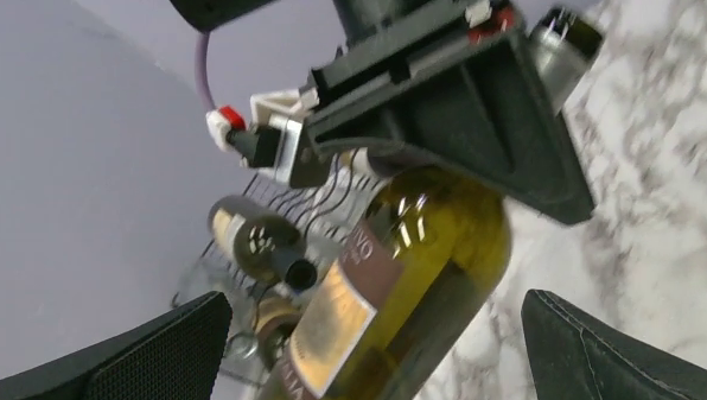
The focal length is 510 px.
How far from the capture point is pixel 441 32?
0.208 meters

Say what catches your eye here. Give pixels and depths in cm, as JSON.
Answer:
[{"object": "bottle", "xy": [390, 328], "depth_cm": 23.1}]

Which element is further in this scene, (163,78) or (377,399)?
(163,78)

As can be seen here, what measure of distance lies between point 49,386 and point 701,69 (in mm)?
510

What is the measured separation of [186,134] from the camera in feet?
2.765

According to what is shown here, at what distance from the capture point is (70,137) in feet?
2.352

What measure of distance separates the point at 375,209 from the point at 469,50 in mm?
82

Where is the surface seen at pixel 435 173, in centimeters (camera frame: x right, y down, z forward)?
(3.8, -1.2, 23.1)

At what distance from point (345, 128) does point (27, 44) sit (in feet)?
2.228

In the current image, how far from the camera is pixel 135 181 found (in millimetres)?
752

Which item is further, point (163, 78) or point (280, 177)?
point (163, 78)

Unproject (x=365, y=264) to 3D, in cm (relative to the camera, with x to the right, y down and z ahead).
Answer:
(0.6, 2.9, 23.2)

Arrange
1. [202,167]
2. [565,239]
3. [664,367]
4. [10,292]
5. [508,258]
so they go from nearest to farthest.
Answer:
[664,367], [508,258], [565,239], [10,292], [202,167]

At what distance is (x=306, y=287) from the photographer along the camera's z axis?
1.467 feet

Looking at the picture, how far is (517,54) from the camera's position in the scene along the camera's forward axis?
0.626 feet

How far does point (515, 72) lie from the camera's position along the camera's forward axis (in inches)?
7.89

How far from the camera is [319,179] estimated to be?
307mm

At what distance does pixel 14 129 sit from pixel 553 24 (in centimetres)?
67.9
